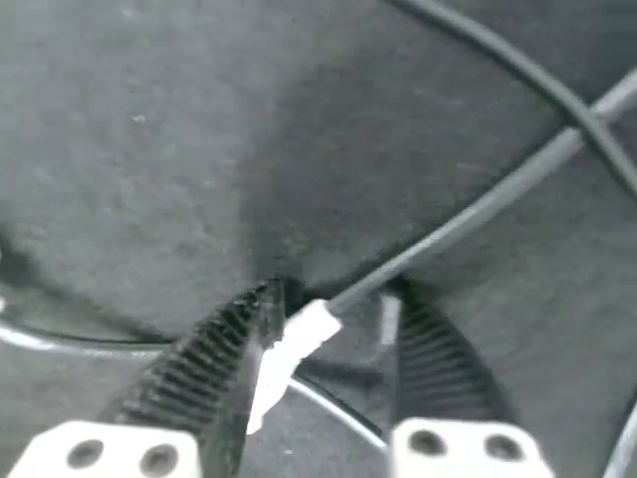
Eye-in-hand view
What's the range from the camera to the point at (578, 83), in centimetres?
Maybe 8.7 cm.
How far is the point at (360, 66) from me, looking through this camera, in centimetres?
8.8 cm from the camera.
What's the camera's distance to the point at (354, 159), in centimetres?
Maybe 9.7 cm.
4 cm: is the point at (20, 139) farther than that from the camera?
Yes
